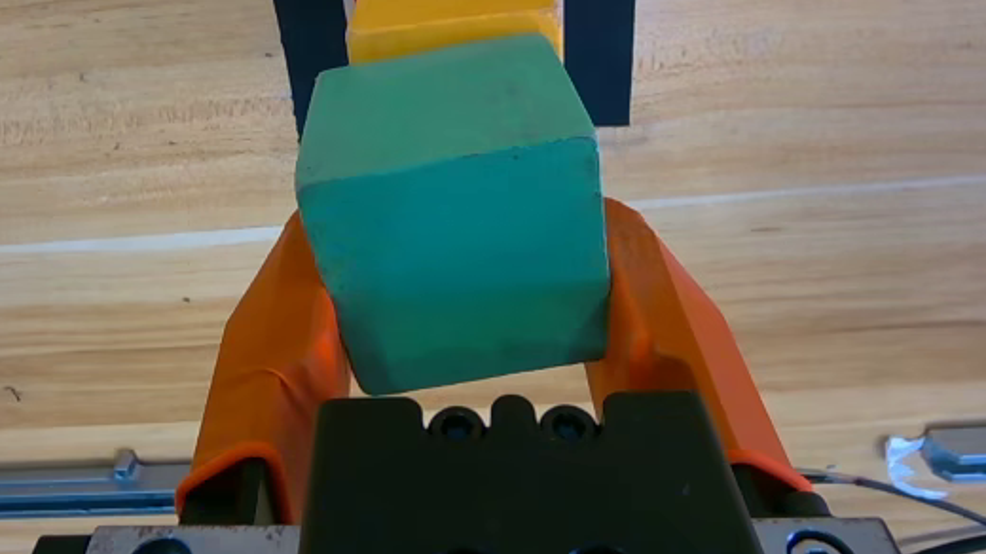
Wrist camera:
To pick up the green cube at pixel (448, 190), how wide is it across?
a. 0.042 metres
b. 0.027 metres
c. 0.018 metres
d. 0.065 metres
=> a. 0.042 metres
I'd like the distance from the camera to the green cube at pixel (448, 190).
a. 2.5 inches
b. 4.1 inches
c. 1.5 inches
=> b. 4.1 inches
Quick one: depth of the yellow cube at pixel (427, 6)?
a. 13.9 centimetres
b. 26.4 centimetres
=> a. 13.9 centimetres
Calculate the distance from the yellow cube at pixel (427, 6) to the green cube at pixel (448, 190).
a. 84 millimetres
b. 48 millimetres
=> b. 48 millimetres
